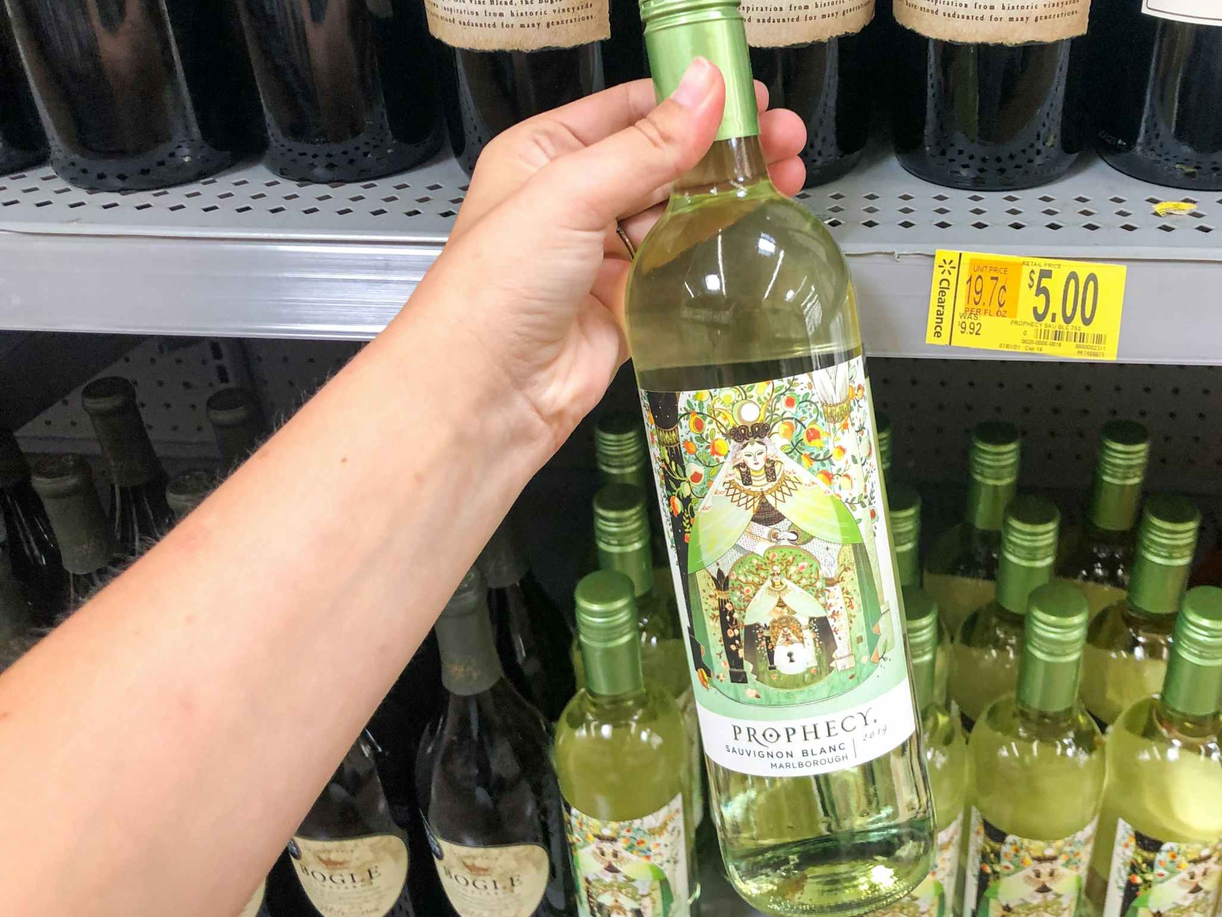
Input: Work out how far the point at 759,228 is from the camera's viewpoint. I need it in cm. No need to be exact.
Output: 46 cm.
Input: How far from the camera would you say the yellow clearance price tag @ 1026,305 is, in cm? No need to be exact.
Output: 48 cm.
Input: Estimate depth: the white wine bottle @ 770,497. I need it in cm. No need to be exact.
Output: 46 cm.
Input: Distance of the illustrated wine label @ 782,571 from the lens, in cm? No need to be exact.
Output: 46 cm.
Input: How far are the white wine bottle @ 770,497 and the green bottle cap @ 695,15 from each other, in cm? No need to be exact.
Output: 15 cm.
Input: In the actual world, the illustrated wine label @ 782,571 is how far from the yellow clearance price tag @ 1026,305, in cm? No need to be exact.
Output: 12 cm.
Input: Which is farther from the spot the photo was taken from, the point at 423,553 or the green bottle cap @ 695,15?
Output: The point at 423,553.
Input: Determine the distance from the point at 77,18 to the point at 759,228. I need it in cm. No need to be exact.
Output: 28 cm.
